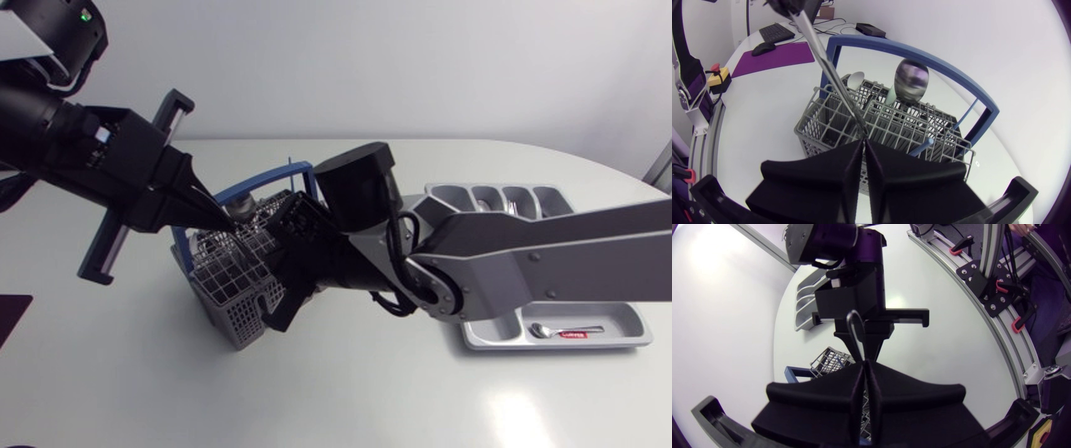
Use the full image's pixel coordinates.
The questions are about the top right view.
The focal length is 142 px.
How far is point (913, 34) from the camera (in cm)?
74.0
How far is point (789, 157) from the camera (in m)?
0.23
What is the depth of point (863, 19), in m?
1.14
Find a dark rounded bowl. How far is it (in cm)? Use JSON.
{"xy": [911, 81], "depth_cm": 15.3}
